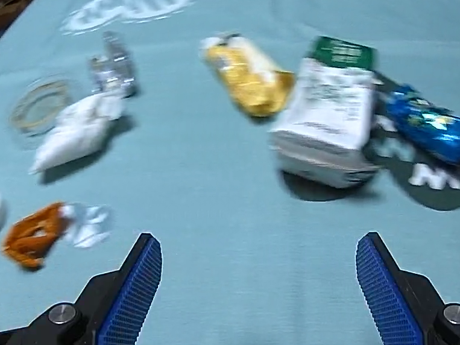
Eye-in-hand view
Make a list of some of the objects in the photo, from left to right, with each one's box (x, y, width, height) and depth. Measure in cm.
orange crumpled wrapper: [2, 202, 65, 68]; 20.6 cm
white crumpled tissue: [30, 92, 94, 82]; 25.2 cm
yellow snack wrapper: [202, 35, 93, 83]; 27.5 cm
white and green packet: [270, 37, 107, 151]; 21.1 cm

